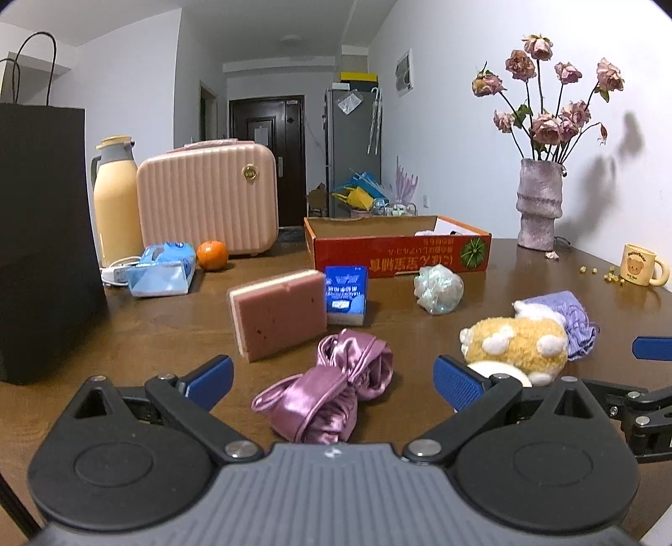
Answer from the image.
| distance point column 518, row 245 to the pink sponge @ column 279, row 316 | 73.0 cm |
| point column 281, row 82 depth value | 413.6 cm |
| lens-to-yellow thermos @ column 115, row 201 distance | 56.4 cm |
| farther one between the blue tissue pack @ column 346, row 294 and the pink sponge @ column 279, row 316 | the blue tissue pack |
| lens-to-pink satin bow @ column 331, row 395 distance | 18.9 cm |
